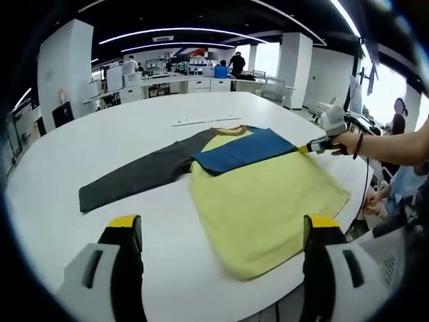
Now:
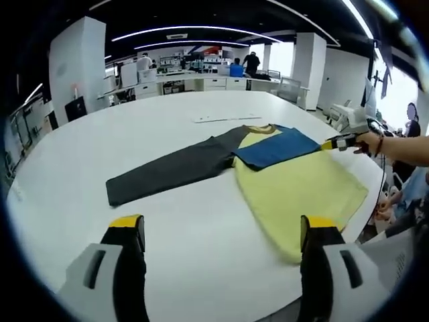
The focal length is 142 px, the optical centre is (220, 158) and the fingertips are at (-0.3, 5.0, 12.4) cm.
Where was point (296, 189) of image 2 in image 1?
[263, 194]
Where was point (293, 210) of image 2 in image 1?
[252, 218]
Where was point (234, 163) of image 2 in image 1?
[192, 168]
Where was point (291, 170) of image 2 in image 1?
[257, 173]
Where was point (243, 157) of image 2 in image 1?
[202, 162]
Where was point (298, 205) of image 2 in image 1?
[261, 212]
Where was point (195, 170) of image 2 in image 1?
[154, 175]
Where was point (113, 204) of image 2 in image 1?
[83, 210]
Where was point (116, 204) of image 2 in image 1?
[86, 210]
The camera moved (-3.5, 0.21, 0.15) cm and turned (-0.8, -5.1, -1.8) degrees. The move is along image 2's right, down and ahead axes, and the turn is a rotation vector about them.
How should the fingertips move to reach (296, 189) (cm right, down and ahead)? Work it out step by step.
In image 1: (263, 194)
Lens distortion: too large to triangulate
Depth by eye ≈ 27.3 cm
Right of the camera ≈ 16.5 cm
Down from the camera ≈ 6.8 cm
From the fingertips = (right, down, depth) − fingertips = (16.5, 6.8, 27.3) − (-0.3, 5.0, 12.4) = (16.8, 1.8, 14.9) cm
If I closed now, would that point be between the fingertips? no
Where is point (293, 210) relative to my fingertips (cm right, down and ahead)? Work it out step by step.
In image 1: (252, 218)
Lens distortion: too large to triangulate
Depth by eye ≈ 23.1 cm
Right of the camera ≈ 13.7 cm
Down from the camera ≈ 9.9 cm
From the fingertips = (right, down, depth) − fingertips = (13.7, 9.9, 23.1) − (-0.3, 5.0, 12.4) = (14.0, 4.9, 10.7) cm
If I closed now, would that point be between the fingertips? no
